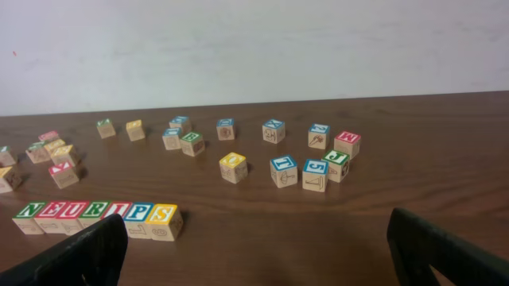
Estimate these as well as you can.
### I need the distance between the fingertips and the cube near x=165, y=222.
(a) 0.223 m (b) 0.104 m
(a)

